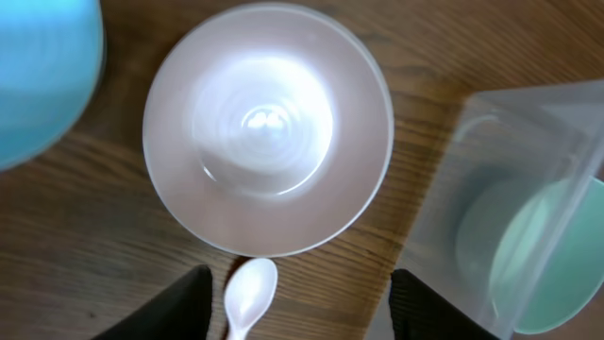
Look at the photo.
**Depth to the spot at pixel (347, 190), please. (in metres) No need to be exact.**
About 0.18 m.

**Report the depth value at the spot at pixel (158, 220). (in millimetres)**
183 mm from the camera.

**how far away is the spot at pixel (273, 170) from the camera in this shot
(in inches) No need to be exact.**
About 8 in from the camera.

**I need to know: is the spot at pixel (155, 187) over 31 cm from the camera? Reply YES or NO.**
NO

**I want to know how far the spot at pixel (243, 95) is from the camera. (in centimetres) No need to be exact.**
It's 18 cm away.

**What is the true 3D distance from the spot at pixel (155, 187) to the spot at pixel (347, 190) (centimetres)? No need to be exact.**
My estimate is 10 cm.

